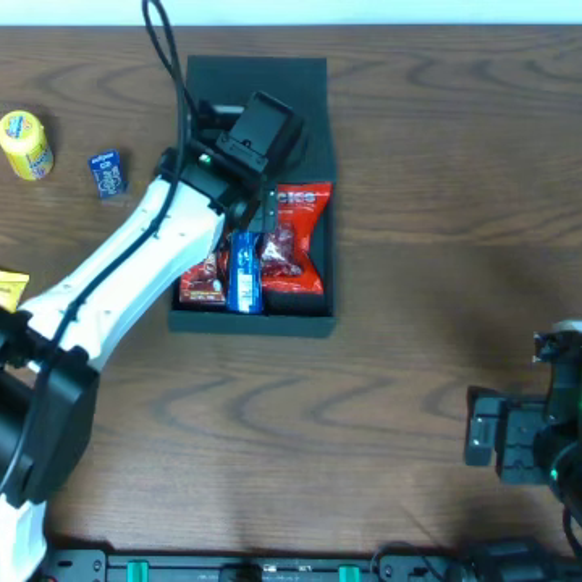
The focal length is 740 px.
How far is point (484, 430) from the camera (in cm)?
59.3
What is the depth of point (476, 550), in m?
0.70
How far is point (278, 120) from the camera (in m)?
0.64
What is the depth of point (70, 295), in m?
0.50
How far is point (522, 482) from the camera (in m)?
0.58
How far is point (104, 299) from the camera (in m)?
0.50
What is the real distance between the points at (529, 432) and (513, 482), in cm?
4.5
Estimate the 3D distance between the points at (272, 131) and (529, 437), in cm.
32.2
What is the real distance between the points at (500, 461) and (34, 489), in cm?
35.8
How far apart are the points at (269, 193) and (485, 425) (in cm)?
33.0
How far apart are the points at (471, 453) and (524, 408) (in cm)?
6.5
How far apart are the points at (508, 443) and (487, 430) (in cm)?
2.3
